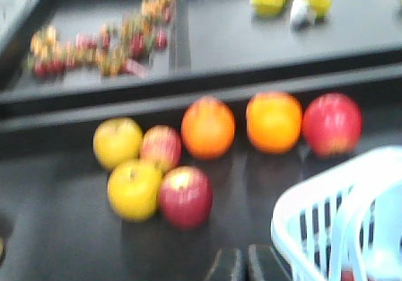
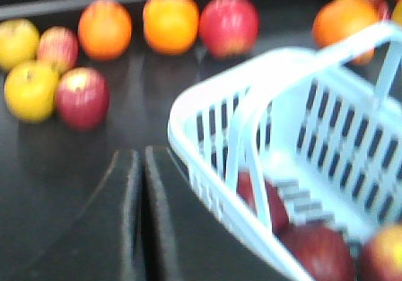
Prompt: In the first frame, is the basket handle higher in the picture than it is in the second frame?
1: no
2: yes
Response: 1

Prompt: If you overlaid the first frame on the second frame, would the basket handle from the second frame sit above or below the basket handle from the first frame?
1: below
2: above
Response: 2

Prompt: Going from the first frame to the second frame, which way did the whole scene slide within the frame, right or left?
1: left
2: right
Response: 1

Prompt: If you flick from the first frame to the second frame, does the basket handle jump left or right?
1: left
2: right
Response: 1

